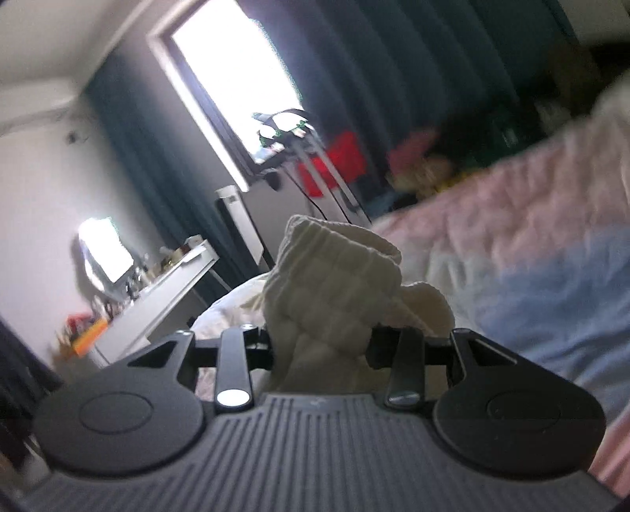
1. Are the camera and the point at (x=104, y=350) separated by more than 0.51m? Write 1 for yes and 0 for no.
1
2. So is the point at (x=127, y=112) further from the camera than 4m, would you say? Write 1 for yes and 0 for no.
0
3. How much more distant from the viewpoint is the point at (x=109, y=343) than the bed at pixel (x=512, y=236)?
0.702m
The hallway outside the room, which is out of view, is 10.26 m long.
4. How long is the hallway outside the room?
The hallway outside the room is 10.26 m long.
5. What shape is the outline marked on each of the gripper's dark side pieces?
Round, like a circle or oval
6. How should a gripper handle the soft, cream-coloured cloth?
Grip it firmly enough that it doesn't slip, and move it slowly so that it doesn't snag on anything.
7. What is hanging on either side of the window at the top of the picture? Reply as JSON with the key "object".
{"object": "curtains"}
